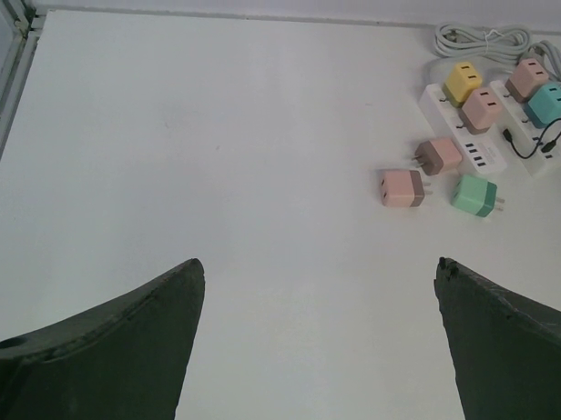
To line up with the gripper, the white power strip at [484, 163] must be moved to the left in this image.
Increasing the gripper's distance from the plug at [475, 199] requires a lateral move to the left.
